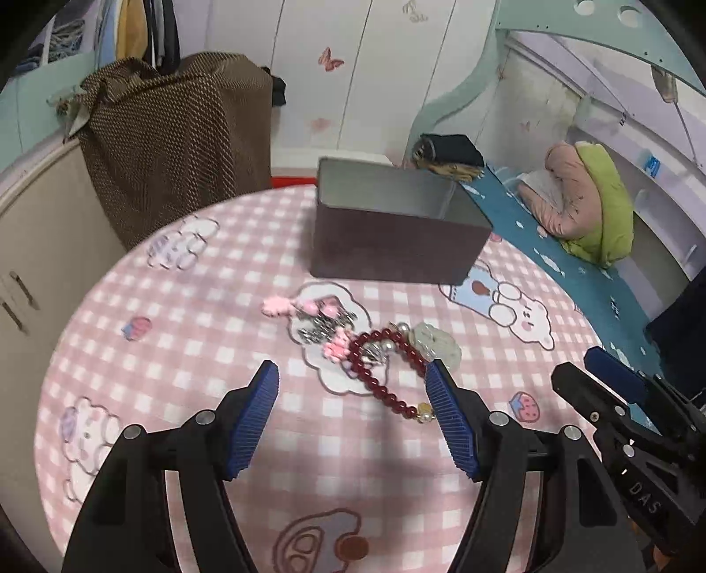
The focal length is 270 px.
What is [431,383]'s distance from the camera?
110 mm

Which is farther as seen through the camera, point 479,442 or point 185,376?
point 185,376

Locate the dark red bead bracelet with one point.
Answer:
[388,375]

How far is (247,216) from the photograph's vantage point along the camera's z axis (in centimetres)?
26.6

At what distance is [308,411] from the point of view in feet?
0.493

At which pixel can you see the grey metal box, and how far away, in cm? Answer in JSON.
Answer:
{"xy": [388, 240], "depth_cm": 20.0}

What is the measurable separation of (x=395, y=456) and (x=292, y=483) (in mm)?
61

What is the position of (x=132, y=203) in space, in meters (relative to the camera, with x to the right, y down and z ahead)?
(-0.706, -0.291, 0.611)

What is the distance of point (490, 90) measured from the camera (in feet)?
3.573

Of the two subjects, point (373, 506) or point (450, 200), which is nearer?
point (373, 506)

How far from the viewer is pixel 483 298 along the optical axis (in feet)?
0.799

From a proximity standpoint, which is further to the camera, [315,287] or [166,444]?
[315,287]

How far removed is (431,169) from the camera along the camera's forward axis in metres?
1.216

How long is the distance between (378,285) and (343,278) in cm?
3.0

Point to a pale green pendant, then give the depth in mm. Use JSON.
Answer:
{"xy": [435, 346], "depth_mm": 192}

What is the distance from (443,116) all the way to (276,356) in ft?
5.121

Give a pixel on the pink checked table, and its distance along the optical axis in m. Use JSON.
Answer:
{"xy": [185, 335], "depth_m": 0.166}

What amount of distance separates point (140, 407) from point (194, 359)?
53 mm

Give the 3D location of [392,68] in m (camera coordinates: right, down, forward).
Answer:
(0.188, -1.142, 1.016)

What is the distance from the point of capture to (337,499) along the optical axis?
0.118 meters

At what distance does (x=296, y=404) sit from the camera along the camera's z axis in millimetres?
152
